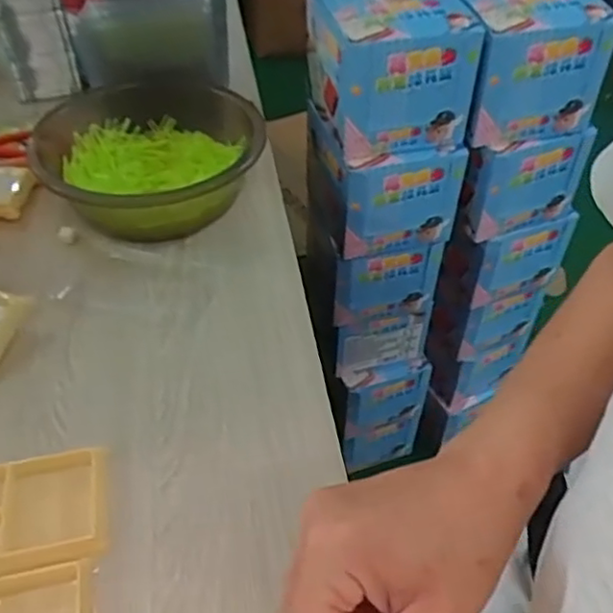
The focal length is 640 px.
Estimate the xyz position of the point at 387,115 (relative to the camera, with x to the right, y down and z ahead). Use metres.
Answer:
(0.088, -0.206, 0.692)

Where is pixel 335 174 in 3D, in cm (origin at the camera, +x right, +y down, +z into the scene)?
(3.4, -15.2, 74.0)

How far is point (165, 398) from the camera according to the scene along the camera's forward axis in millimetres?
501

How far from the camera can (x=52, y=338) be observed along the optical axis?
550mm

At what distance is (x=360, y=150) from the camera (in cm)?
71.2

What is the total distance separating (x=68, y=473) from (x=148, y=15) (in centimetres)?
55.3

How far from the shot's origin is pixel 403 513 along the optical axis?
24.9cm

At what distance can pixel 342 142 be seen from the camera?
710 mm

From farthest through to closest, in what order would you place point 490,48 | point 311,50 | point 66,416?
point 311,50 > point 490,48 > point 66,416

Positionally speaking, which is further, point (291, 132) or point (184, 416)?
point (291, 132)

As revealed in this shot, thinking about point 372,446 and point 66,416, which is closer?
point 66,416

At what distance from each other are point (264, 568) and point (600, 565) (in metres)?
0.241

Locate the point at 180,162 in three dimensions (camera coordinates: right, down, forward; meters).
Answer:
(-0.136, -0.155, 0.692)

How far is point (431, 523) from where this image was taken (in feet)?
0.816

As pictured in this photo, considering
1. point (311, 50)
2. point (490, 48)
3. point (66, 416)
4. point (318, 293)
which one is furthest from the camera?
point (318, 293)

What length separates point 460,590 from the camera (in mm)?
241

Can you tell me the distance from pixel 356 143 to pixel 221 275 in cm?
23.4

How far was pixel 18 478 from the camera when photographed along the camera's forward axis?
1.454 feet

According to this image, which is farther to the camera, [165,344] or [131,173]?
[131,173]

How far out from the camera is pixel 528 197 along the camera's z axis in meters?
0.813

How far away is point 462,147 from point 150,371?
1.466 feet

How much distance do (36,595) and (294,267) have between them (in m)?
0.322

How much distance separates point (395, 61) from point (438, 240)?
0.254 m
